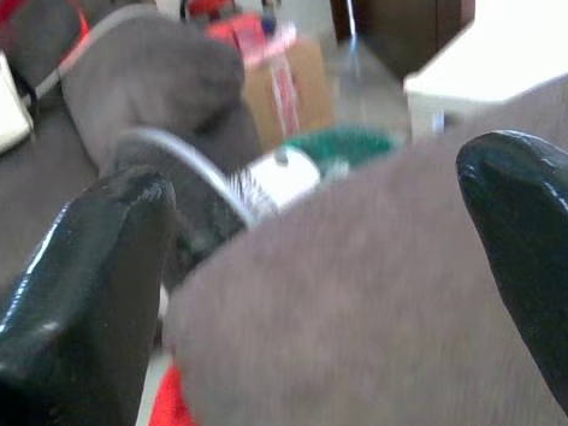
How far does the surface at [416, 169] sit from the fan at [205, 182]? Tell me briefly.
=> Straight line: 233 mm.
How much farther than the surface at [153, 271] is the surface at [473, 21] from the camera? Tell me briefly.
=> by 1023 mm
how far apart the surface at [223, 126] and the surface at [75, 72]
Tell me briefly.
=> The distance is about 369 mm.
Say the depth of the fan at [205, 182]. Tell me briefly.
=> 519 mm from the camera.
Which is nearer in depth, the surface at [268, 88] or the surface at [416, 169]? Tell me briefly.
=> The surface at [416, 169] is closer to the camera.
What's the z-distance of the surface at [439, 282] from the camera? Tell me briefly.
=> Roughly 310 mm.
